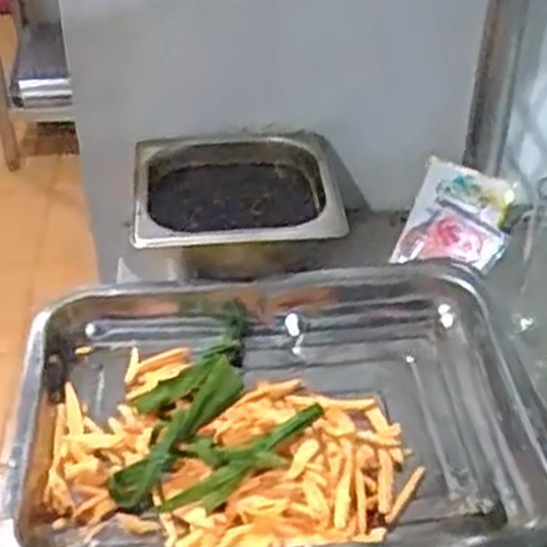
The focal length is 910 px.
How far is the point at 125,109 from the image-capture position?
2.760 feet

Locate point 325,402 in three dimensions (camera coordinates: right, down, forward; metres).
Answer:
(0.037, 0.092, 0.654)

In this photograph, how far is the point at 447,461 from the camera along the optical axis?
2.087 feet

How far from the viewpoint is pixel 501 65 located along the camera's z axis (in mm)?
749

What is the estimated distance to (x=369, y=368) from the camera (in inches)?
27.12

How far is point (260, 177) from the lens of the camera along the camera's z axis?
32.82 inches

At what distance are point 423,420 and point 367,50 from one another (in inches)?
13.91

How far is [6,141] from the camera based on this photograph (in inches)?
88.55

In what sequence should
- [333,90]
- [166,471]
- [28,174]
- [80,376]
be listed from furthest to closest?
[28,174] > [333,90] > [80,376] > [166,471]

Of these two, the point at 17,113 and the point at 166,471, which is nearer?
the point at 166,471

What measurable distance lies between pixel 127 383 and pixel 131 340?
0.118 ft

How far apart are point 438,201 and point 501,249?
7.5cm

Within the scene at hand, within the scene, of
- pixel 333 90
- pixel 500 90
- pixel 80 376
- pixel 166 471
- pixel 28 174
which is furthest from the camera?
pixel 28 174

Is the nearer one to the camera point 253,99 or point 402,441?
point 402,441

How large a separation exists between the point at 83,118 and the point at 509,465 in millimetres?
476

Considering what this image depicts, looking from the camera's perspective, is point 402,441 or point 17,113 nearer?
point 402,441

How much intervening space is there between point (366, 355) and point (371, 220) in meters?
0.20

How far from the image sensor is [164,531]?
0.58 meters

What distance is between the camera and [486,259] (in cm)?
79.0

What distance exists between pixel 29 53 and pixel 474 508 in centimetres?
185.0

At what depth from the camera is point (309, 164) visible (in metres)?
0.82

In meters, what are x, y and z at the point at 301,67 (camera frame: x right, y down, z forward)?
(0.026, -0.189, 0.835)

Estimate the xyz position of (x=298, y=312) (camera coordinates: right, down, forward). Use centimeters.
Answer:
(2.0, 3.1, 71.7)
